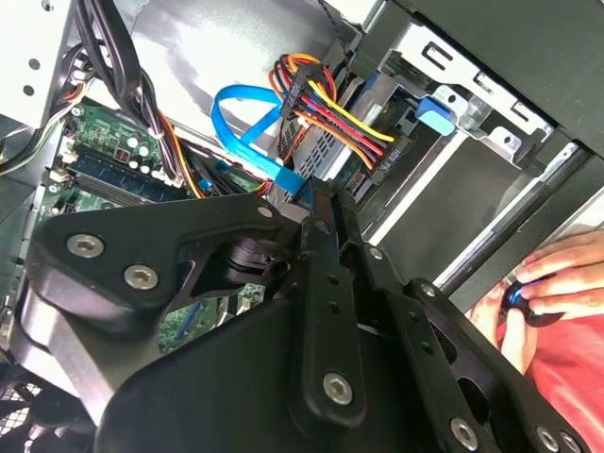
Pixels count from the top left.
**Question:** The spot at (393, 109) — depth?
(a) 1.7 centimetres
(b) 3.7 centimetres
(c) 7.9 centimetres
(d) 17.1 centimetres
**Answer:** d

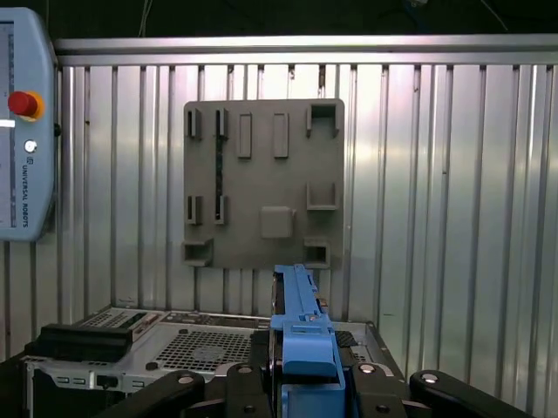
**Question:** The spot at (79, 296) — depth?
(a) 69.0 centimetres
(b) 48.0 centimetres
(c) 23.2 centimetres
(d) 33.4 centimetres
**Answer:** b

